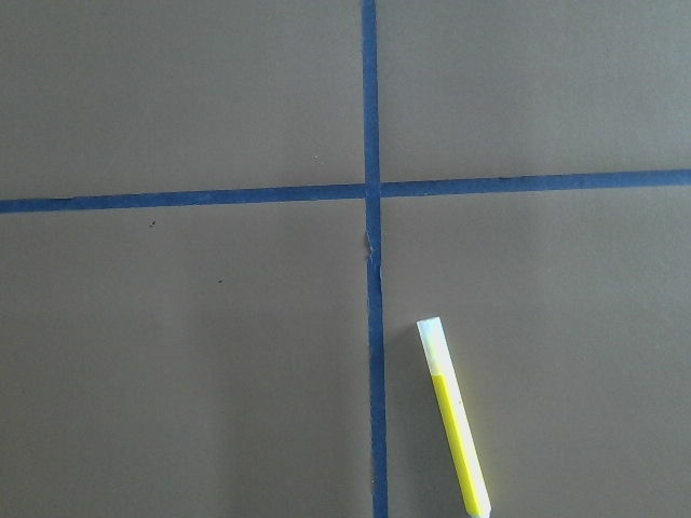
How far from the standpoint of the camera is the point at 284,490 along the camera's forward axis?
34.6cm

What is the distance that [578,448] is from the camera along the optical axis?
32.8cm

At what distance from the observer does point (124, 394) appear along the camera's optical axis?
359mm

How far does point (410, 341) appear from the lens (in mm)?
340

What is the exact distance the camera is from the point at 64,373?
1.193 feet

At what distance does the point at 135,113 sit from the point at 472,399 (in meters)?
0.312

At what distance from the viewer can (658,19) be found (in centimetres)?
33.0

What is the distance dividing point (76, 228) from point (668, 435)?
0.432m

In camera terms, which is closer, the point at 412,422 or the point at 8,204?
the point at 412,422

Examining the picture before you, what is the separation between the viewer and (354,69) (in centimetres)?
34.8

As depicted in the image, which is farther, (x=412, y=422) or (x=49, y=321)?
(x=49, y=321)

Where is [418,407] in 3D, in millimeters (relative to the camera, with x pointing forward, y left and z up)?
(338, -48, -102)

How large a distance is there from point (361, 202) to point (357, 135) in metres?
0.047

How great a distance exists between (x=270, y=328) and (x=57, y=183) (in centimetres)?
19.2

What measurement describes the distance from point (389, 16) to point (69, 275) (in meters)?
0.295

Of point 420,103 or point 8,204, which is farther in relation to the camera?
point 8,204

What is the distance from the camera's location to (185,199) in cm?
35.8

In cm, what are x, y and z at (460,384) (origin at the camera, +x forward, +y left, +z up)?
(33.6, -7.7, -8.6)

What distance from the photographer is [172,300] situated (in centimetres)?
35.7

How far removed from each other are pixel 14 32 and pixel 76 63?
0.057m

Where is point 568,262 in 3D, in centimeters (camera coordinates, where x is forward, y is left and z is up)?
(33.1, -14.7, -0.4)
